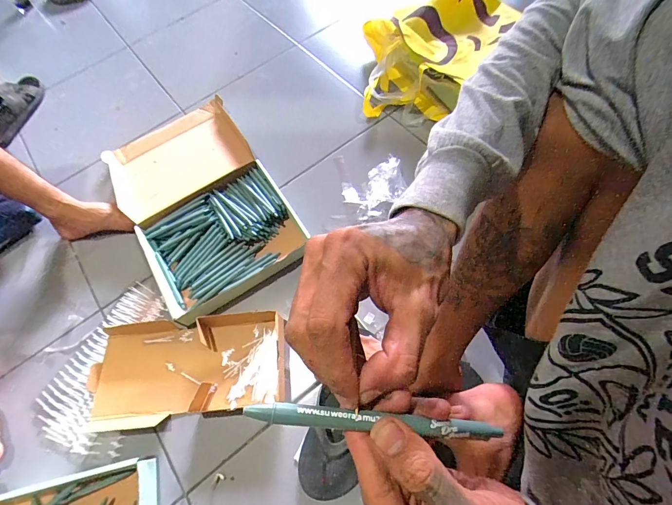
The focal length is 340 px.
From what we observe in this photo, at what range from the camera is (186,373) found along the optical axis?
0.634m

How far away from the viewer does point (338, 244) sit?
0.179 m

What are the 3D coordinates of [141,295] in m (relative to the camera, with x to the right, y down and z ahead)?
(-0.402, 0.089, 0.705)

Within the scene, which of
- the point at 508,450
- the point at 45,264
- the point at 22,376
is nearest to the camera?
the point at 508,450

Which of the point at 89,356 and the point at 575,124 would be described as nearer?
the point at 575,124

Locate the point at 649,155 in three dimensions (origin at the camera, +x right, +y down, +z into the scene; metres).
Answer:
(0.203, -0.063, 0.220)

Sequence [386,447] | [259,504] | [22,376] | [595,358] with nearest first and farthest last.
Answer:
[386,447] < [595,358] < [259,504] < [22,376]

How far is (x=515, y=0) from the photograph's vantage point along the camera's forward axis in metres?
1.015

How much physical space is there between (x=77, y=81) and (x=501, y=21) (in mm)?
1153

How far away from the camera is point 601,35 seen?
0.739 ft

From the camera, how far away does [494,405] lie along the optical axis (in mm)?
473

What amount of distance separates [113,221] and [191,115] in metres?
0.340

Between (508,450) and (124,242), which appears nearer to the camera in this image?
(508,450)

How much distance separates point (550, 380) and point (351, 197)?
0.491m

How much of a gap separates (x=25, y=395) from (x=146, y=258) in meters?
0.326

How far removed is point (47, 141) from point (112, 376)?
67.3cm

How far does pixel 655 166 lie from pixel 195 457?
0.701 m

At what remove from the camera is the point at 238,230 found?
71.5 cm

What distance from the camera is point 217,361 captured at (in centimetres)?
63.7

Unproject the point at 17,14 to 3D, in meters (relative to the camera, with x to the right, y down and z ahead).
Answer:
(-1.124, -0.837, 1.200)

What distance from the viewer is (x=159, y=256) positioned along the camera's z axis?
0.713 meters

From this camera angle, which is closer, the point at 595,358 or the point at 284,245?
the point at 595,358

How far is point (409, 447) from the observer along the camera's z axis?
0.557ft
